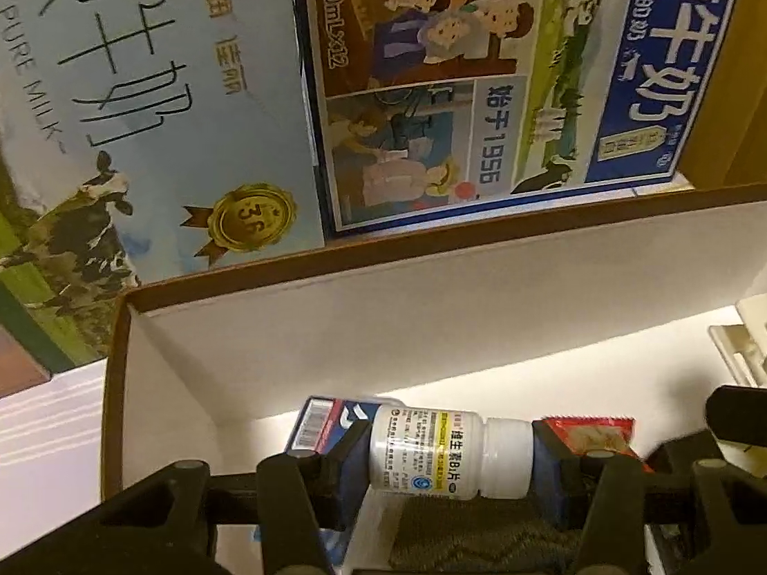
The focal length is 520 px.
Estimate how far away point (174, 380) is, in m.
0.20
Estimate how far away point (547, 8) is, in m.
0.25
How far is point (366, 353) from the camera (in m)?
0.23
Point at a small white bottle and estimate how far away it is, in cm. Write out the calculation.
Location: (459, 455)
Opposite edges: (447, 496), (455, 410)
Size in the image = √((455 - 447)² + (496 - 410)²) = 86 px
Real size ≈ 2.4 cm
Distance = focal length · real size / size in the image = 520 · 2.4 / 86 = 14.5 cm
